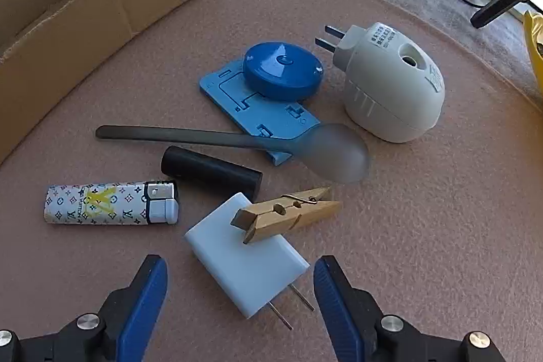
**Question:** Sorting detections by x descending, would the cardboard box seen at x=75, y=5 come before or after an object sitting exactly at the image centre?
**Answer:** after

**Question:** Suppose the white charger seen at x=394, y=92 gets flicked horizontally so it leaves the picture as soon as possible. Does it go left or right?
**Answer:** right

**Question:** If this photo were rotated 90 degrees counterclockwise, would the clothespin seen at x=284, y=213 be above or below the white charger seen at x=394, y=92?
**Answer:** below

